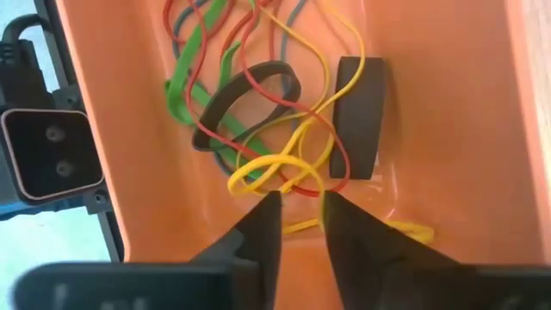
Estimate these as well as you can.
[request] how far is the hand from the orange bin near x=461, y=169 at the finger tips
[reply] Around 5.6 cm to the orange bin near x=461, y=169.
